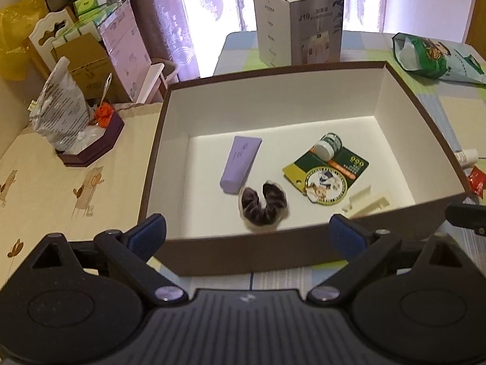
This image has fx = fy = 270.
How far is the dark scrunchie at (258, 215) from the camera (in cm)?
33.2
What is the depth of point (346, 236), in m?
0.113
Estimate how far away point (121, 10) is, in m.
0.997
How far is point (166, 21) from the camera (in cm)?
147.9
